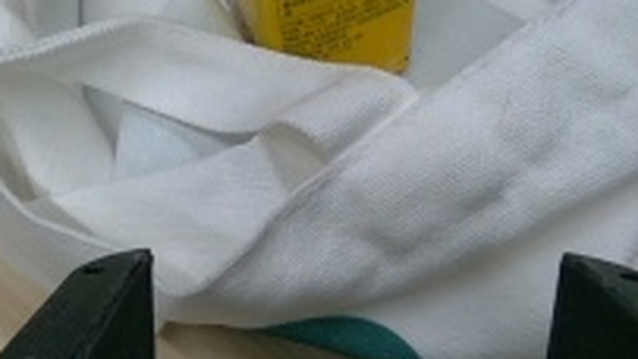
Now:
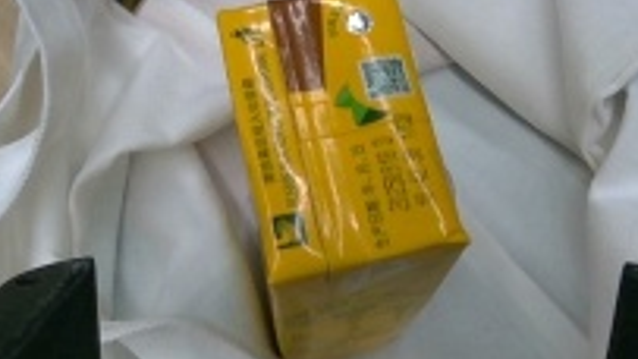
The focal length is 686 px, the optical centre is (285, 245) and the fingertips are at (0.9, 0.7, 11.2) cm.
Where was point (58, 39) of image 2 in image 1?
out of view
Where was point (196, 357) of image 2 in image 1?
[180, 68]
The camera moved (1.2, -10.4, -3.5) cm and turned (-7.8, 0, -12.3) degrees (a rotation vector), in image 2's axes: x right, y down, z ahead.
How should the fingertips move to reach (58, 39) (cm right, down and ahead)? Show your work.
Same point in image 1: out of view, so can't triangulate
Estimated depth: about 19.4 cm
Right of the camera = (x - centre x) * depth / focal length = (58 - 285) * 19.4 / 686 = -6.4 cm
Down from the camera = (y - centre y) * depth / focal length = (39 - 245) * 19.4 / 686 = -5.8 cm
Offset = (right, down, depth) - fingertips = (-6.4, -5.8, 19.4) - (0.9, 0.7, 11.2) = (-7.3, -6.5, 8.2) cm
Would closing now pinch that exact spot? no
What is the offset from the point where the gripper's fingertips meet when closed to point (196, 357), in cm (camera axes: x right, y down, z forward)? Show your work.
Same point in image 1: (180, 68)
Lens distortion: small
Without the rotation = (180, 68) rotated by (7.8, 0, 12.3) degrees = (227, -55)
Parallax in y = -55 - 357 = -412 px
Pixels from centre = -55 - 245 = -300 px
Depth = (focal length * move down - pixels from centre * move ahead) / parallax = (686 * (-10.4) - (-300) * (-3.5)) / (-412) = (-7134.4 - 1050) / (-412) = -8184.4 / (-412) = 19.9 cm
Right of the camera = (x - centre x) * depth / focal length = (196 - 285) * 19.9 / 686 = -2.6 cm
Down from the camera = (y - centre y) * depth / focal length = (357 - 245) * 19.9 / 686 = 3.2 cm
Offset = (right, down, depth) - fingertips = (-2.6, 3.2, 19.9) - (0.9, 0.7, 11.2) = (-3.5, 2.5, 8.7) cm
Would closing now pinch that exact spot? no
